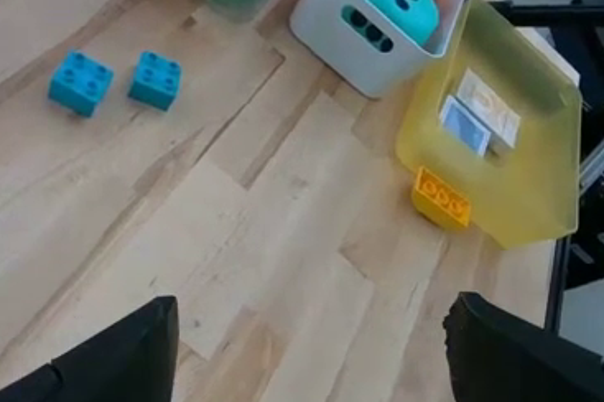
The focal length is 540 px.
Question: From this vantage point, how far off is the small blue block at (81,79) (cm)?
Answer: 35.9cm or so.

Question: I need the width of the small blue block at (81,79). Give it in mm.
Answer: Best guess: 33mm.

